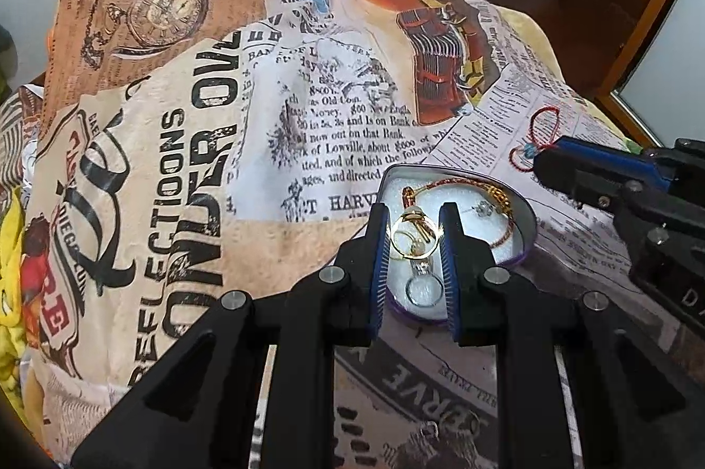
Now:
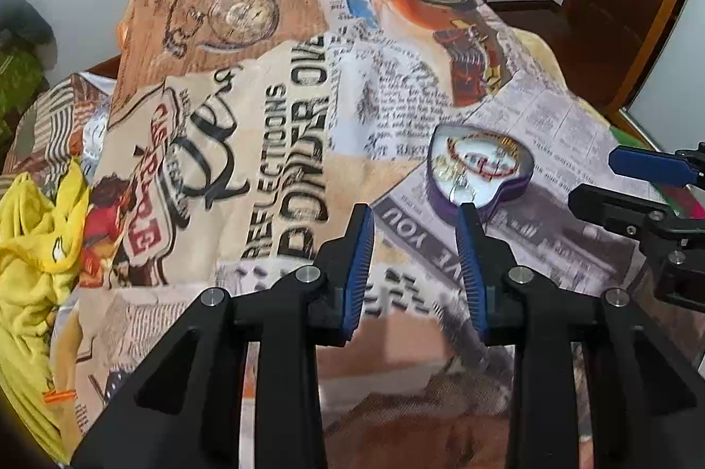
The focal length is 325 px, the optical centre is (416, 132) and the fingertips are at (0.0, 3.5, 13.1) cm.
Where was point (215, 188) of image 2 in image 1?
[103, 265]
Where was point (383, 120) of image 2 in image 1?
[312, 157]
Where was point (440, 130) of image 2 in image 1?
[395, 172]
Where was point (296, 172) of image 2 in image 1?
[181, 257]
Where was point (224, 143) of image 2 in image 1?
[114, 197]
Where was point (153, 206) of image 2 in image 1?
[56, 281]
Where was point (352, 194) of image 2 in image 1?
[264, 280]
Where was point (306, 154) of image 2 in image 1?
[198, 223]
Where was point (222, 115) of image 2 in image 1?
[114, 156]
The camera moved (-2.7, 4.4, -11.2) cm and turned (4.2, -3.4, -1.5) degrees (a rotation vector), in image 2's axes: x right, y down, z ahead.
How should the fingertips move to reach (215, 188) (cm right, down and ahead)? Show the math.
Same point in image 1: (103, 265)
Lens distortion: too large to triangulate
Depth by eye ≈ 23.9 cm
Right of the camera ≈ -17.5 cm
Down from the camera ≈ 4.8 cm
Offset = (right, down, depth) - fingertips = (-17.5, 4.8, 23.9) - (0.0, 3.5, 13.1) = (-17.5, 1.3, 10.8) cm
Between the fingers? no
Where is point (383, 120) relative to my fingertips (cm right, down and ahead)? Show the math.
Same point in image 1: (312, 157)
Lens distortion: small
Without the rotation = (312, 157) rotated by (-4.2, 3.4, 1.5) degrees = (331, 178)
Disparity in y = 178 - 120 = 58 px
Pixels from centre = 178 - 132 = 46 px
Depth = (focal length · move down - pixels from centre · move ahead) / disparity = (325 · 4.4 - 46 · (-11.2)) / 58 = (1430 - (-515.2)) / 58 = 1945.2 / 58 = 33.5 cm
Right of the camera = (x - centre x) · depth / focal length = (383 - 416) · 33.5 / 325 = -3.4 cm
Down from the camera = (y - centre y) · depth / focal length = (120 - 132) · 33.5 / 325 = -1.2 cm
Offset = (right, down, depth) - fingertips = (-3.4, -1.2, 33.5) - (0.0, 3.5, 13.1) = (-3.4, -4.7, 20.4) cm
Between the fingers? no
